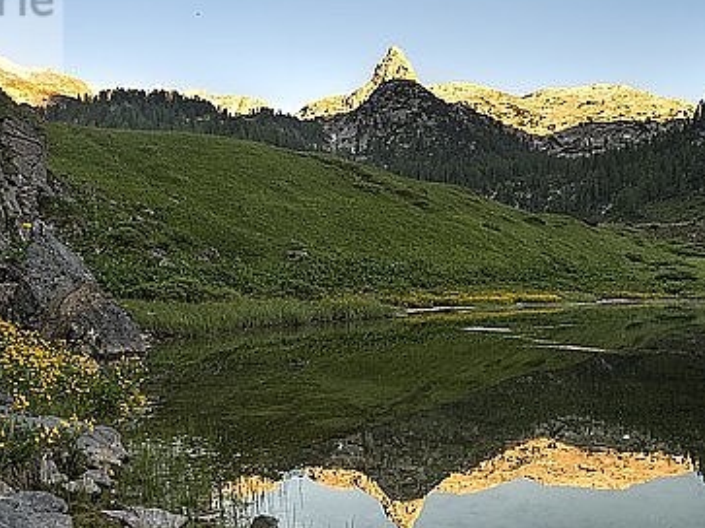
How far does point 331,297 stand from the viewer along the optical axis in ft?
245

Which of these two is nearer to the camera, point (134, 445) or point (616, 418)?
point (134, 445)

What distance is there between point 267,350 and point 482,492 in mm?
27553

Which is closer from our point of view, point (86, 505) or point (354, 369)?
point (86, 505)

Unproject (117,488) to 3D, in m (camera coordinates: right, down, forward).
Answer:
(-4.42, 4.22, 15.33)

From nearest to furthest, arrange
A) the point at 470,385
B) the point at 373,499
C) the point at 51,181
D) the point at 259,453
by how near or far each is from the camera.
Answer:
the point at 373,499, the point at 259,453, the point at 470,385, the point at 51,181

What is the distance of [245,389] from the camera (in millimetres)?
29807

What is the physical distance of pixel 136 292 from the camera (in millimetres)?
59961

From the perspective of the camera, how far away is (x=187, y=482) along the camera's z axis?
1635cm

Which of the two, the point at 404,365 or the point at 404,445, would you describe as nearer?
the point at 404,445

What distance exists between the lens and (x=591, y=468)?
19.5 meters

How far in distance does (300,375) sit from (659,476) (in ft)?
58.1

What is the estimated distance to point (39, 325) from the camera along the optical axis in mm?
32206

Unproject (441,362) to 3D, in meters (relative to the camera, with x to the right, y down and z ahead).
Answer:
(4.33, 4.76, 39.44)

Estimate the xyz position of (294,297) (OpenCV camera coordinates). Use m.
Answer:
(-5.27, 3.09, 73.82)

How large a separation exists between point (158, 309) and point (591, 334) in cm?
2877

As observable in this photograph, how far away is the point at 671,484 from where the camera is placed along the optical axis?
18121 millimetres

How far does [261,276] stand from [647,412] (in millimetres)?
54628

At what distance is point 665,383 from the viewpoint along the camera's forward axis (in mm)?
32770

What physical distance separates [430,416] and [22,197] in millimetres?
46712

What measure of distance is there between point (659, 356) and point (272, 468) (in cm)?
2932

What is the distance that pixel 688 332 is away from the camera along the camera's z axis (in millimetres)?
56006

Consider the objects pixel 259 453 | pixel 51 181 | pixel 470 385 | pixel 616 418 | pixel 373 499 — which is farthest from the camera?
pixel 51 181
